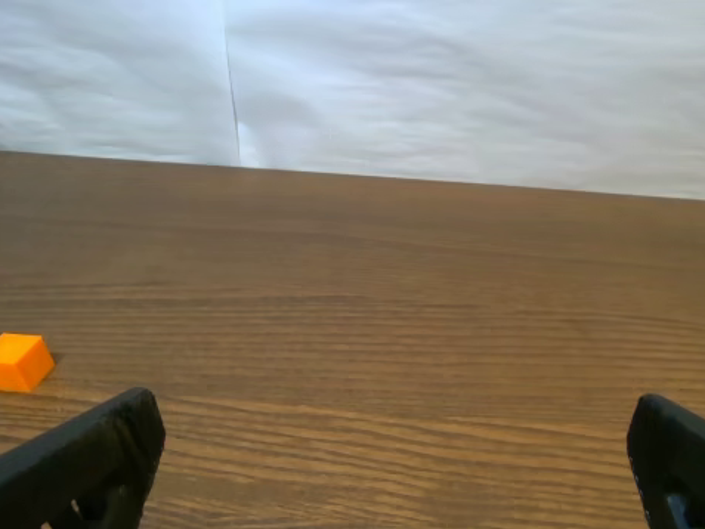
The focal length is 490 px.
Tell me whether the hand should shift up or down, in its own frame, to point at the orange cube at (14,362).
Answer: Shift down.
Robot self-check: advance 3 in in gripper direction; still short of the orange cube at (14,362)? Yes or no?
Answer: yes
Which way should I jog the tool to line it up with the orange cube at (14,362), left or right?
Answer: I'm going with left.
